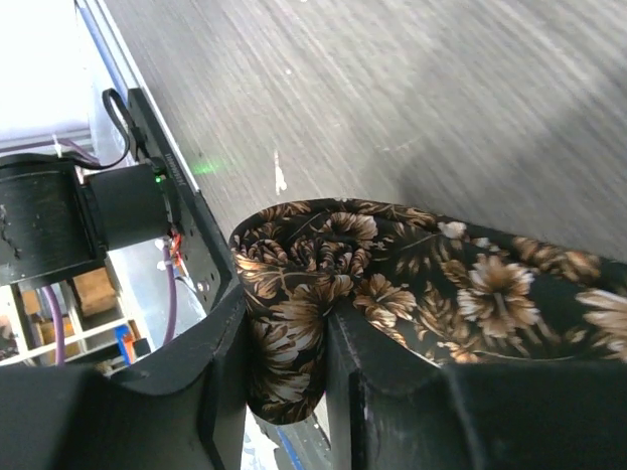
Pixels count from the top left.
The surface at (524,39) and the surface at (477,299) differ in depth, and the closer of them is the surface at (524,39).
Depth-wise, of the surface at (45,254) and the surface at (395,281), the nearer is the surface at (395,281).
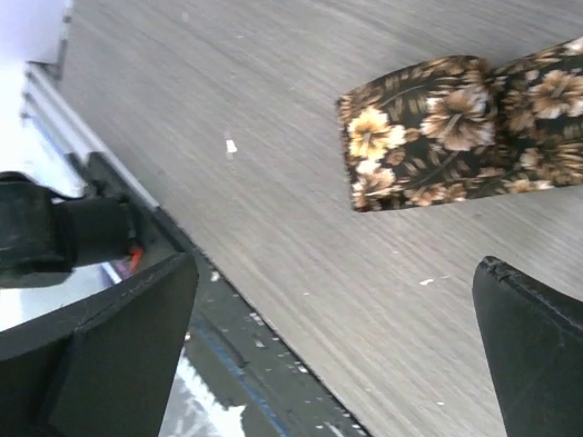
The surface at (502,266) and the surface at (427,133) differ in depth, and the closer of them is the surface at (502,266).
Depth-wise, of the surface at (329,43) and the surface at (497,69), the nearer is the surface at (497,69).
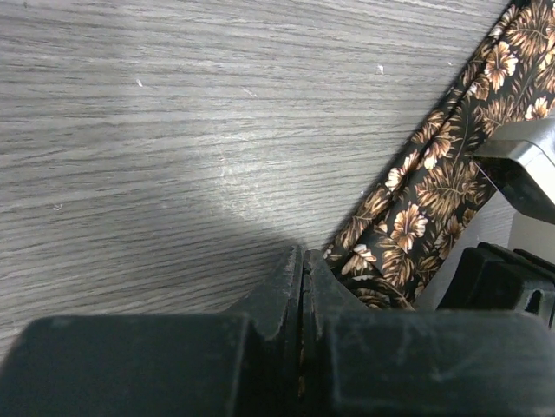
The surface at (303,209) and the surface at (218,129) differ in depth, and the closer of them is the surface at (218,129).
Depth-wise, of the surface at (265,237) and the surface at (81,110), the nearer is the surface at (81,110).
